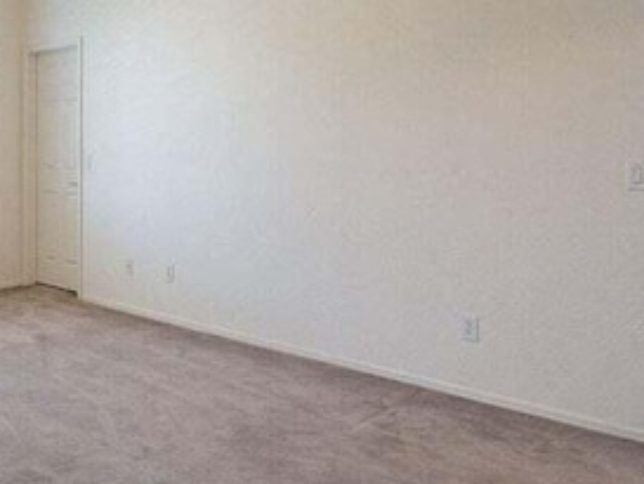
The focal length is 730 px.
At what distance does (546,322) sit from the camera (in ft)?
12.3

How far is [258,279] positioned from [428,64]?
5.70 ft

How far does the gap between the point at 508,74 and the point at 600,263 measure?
0.96 meters

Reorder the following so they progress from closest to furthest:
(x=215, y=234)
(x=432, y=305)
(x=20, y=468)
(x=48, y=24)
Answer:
(x=20, y=468) → (x=432, y=305) → (x=215, y=234) → (x=48, y=24)

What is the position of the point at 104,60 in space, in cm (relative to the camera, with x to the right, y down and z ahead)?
(-172, -144, 551)

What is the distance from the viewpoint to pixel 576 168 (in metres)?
3.59

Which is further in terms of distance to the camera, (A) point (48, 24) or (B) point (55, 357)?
(A) point (48, 24)

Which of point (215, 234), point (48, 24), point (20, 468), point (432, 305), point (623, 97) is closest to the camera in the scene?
point (20, 468)

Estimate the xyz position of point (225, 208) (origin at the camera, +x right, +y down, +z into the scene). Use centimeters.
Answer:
(-66, -23, 490)

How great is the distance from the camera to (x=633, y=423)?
11.7ft

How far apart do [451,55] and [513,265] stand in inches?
42.9

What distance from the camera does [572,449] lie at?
343 centimetres

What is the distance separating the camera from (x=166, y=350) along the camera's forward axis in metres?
4.60

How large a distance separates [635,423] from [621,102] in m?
1.38

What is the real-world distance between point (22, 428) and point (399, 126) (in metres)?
2.44

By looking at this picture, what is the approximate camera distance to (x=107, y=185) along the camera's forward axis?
5.64 m

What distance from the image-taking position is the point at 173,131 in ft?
16.9

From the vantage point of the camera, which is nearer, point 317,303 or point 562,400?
point 562,400

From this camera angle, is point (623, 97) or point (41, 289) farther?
point (41, 289)

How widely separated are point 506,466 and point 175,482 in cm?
131

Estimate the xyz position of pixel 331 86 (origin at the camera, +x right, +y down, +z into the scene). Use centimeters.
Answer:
(4, -92, 429)

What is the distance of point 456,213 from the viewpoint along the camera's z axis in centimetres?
393

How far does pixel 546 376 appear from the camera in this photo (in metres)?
3.77
